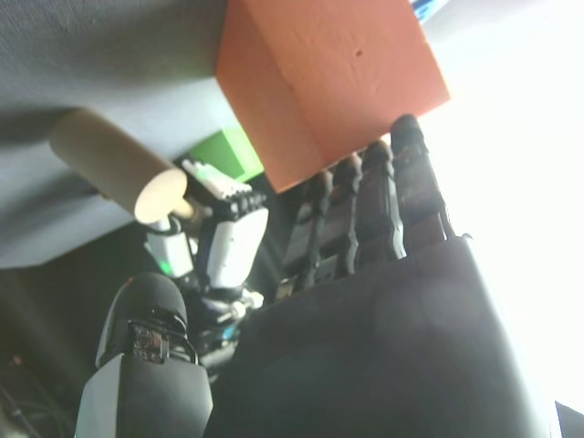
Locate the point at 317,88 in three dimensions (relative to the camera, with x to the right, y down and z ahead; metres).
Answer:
(0.003, -0.078, 0.163)

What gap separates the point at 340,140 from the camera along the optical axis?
16.7 cm

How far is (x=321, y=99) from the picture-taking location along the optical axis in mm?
164

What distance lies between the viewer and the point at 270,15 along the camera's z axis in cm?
15.5

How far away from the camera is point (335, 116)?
6.55 inches

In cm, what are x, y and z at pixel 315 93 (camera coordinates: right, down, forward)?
(0.2, -7.6, 16.3)

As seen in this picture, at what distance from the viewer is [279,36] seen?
158 millimetres

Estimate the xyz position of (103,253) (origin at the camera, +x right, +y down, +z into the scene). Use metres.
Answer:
(-0.499, 0.048, 0.715)

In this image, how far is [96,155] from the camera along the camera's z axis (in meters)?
0.179

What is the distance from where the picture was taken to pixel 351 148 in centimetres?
16.8

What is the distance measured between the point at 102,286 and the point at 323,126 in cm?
76.5

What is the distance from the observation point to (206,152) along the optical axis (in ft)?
1.335

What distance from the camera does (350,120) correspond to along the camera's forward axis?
167 mm
